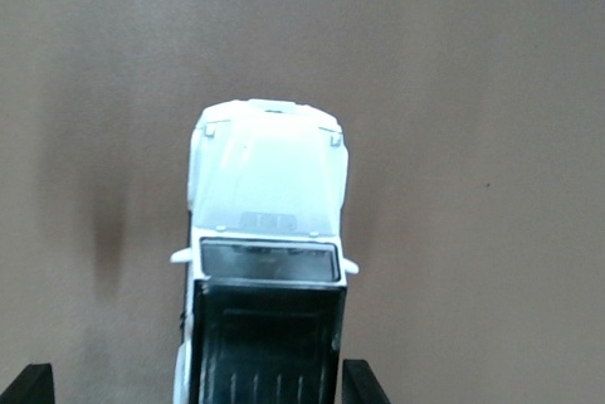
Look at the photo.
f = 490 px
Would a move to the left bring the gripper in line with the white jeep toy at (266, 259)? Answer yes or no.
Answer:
no
